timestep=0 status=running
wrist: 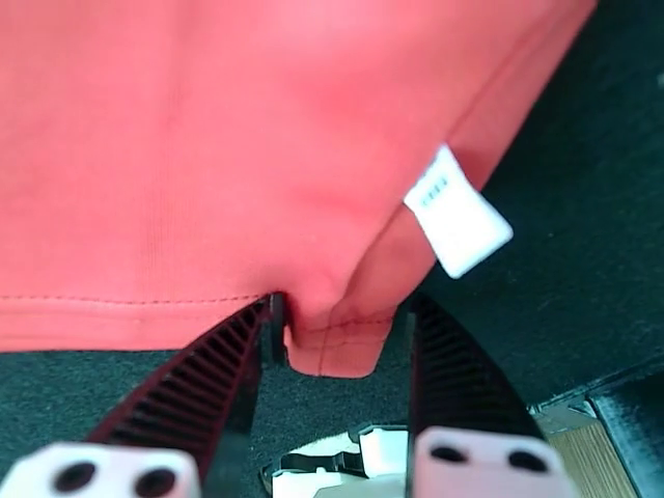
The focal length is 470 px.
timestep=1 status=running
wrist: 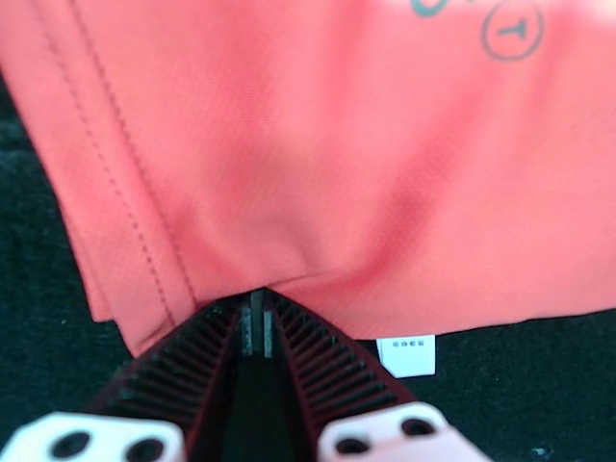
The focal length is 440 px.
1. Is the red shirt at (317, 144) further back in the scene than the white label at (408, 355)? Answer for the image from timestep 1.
No
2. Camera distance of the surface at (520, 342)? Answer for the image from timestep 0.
The surface at (520, 342) appears at a camera distance of 0.154 metres.
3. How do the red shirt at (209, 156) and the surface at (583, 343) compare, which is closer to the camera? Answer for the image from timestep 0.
Of the surface at (583, 343) and the red shirt at (209, 156), the one nearer the lens is the red shirt at (209, 156).
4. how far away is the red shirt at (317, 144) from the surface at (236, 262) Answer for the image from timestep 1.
Going straight from the surface at (236, 262) to the red shirt at (317, 144) covers 0.037 metres.
